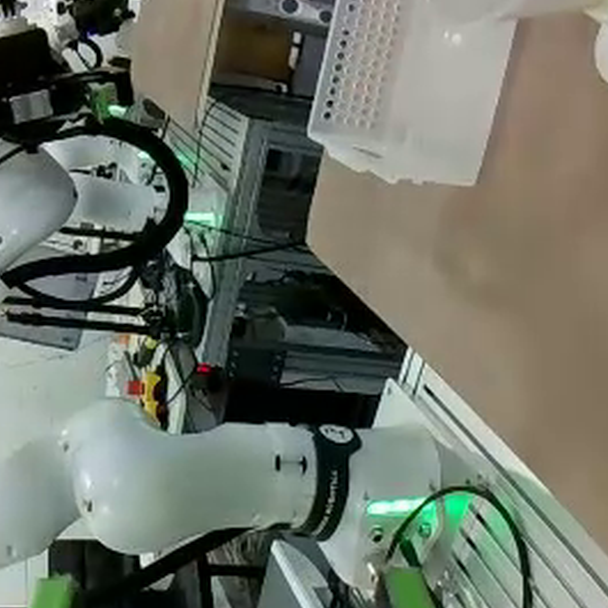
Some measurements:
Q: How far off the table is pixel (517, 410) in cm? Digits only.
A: 0.0
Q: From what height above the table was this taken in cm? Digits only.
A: 35.8
